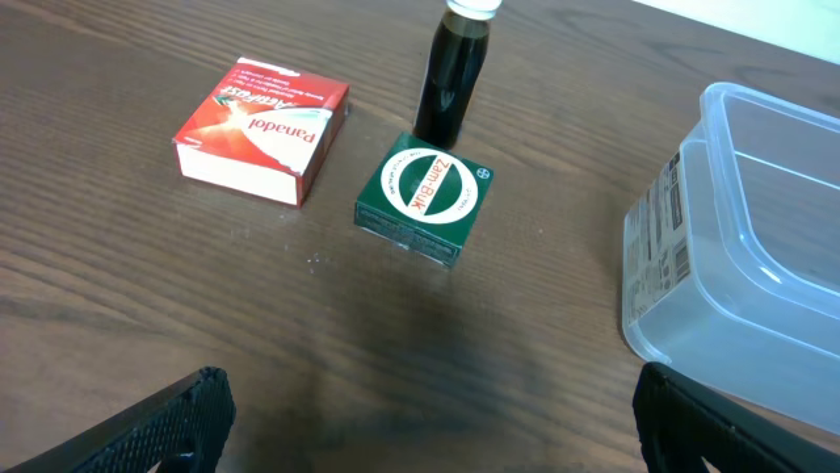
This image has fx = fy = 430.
**Question:** Which horizontal direction does the red Panadol box at (255,137) take toward the small dark bottle in this image, right or left?
**Answer:** Right.

**Question:** After a forward step of 0.28 m, would the gripper's fingertips sit short of the small dark bottle?
**Answer:** No.

**Question:** Taking the red Panadol box at (255,137) as the fixed target, in which direction, right or left, must the green box at (418,204) travel within the frame?
**Answer:** Left.

**Question:** Answer up or down. In the frame, which way is the red Panadol box at (255,137) from the small dark bottle?
**Answer:** Down.

**Question:** With the green box at (418,204) as the reference, is the small dark bottle down or up on screen?
**Answer:** Up.

